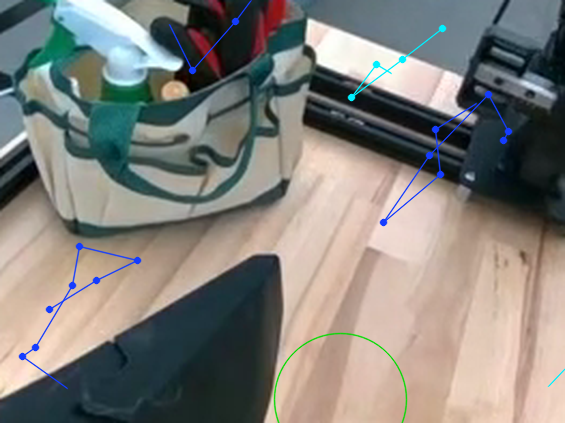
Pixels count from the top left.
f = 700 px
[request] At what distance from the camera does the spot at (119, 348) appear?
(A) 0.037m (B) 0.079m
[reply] (B)
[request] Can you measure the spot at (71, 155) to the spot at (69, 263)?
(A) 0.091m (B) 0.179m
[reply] (A)
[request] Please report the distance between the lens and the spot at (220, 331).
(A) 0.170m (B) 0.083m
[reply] (B)
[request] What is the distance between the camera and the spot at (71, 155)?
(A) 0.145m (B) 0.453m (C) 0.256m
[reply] (B)
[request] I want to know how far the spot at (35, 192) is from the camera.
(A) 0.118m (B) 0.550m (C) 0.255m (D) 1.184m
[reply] (B)
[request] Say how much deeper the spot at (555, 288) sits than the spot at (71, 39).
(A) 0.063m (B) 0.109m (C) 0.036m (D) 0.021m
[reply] (B)
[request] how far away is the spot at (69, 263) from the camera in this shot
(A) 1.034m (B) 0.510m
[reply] (B)
